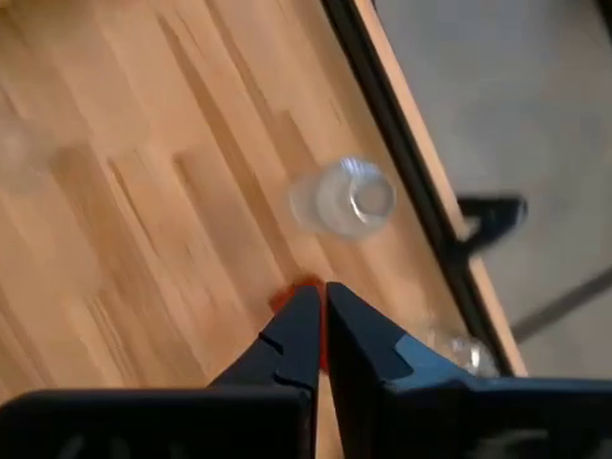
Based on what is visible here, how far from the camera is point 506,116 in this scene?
55.70 inches

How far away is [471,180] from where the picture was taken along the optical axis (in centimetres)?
139.6

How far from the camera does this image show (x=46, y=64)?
1.075 ft

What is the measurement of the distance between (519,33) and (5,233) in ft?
5.195

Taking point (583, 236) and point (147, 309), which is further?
point (583, 236)

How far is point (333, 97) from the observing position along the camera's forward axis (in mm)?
387

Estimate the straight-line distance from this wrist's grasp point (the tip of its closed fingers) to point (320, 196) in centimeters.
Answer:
19.1

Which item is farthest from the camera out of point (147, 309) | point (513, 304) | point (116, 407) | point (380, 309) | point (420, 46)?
point (513, 304)

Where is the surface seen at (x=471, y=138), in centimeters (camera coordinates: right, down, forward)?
(53.7, -29.8, 138.9)

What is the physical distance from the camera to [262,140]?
373 millimetres

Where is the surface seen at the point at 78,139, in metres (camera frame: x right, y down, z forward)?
(-0.191, -0.075, 0.336)

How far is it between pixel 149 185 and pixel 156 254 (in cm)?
6.0

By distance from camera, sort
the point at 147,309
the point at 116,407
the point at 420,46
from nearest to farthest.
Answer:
the point at 116,407 → the point at 147,309 → the point at 420,46

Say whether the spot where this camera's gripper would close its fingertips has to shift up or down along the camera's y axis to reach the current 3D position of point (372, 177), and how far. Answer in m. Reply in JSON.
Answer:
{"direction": "up", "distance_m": 0.051}

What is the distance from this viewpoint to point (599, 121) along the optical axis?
1.502m

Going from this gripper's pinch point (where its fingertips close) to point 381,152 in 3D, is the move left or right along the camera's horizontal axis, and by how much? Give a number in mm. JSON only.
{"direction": "right", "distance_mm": 67}

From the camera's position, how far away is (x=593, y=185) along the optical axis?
1.510m

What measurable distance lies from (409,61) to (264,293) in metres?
1.173

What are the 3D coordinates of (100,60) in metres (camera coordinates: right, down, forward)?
(-0.173, -0.142, 0.338)

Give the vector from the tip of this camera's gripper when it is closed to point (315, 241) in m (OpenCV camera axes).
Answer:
(0.004, -0.008, 0.278)

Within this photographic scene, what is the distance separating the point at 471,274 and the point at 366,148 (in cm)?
15.6

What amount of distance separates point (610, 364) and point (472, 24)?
130.2 cm

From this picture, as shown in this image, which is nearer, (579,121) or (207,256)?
(207,256)

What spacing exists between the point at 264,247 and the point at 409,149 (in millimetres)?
163

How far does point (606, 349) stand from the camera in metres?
1.563

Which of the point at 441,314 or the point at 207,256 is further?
the point at 441,314

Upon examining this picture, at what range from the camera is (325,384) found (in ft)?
1.295
